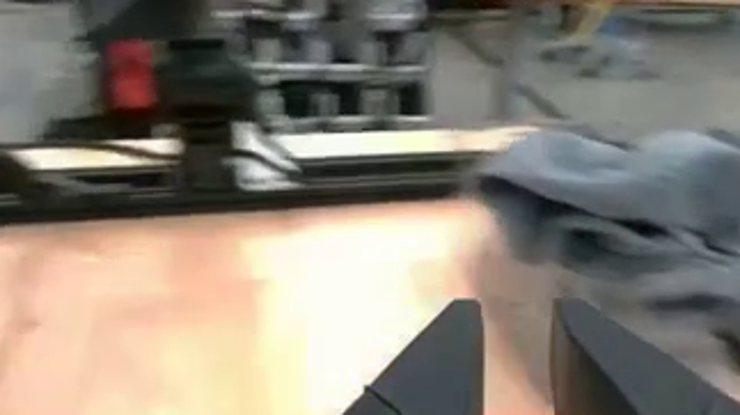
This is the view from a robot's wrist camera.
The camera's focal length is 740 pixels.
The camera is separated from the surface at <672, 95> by 146 in.
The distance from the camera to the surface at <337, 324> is 21 in.
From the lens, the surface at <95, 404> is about 18 in away.
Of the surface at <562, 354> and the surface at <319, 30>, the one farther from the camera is the surface at <319, 30>.
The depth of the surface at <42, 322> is 21 in.
